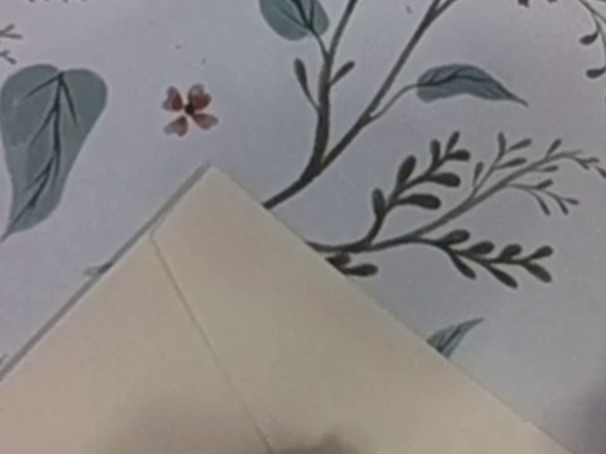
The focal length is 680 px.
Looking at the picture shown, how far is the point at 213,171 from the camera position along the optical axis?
0.120 m

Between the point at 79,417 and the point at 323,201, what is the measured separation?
0.057 m

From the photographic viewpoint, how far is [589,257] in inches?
5.34

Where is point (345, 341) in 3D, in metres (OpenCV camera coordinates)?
(0.007, 0.019, 0.113)

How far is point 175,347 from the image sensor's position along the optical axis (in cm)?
10.5

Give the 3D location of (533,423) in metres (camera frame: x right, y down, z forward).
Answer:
(0.041, 0.037, 0.117)

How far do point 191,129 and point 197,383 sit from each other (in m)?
0.046

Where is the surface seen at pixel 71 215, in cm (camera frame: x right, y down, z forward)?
(-3.8, -0.1, 10.9)

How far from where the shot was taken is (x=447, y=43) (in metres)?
0.149

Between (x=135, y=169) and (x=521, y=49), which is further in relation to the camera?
(x=521, y=49)

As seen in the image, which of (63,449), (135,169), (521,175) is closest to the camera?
(63,449)

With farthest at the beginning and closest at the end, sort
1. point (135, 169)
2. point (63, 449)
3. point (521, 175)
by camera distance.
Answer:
point (521, 175) > point (135, 169) > point (63, 449)

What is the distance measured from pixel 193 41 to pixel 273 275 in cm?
5.0

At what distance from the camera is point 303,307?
113mm

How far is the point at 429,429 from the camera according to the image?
0.362 feet

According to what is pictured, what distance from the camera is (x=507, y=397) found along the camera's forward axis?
117 millimetres

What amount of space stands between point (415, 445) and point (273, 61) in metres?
0.077

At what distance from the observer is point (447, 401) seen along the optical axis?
0.372ft

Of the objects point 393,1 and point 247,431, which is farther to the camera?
point 393,1

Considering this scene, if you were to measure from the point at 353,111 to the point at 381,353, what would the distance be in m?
0.048

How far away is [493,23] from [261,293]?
92 millimetres

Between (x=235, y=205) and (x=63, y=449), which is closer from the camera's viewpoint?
(x=63, y=449)

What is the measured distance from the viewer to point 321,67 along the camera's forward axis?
136mm
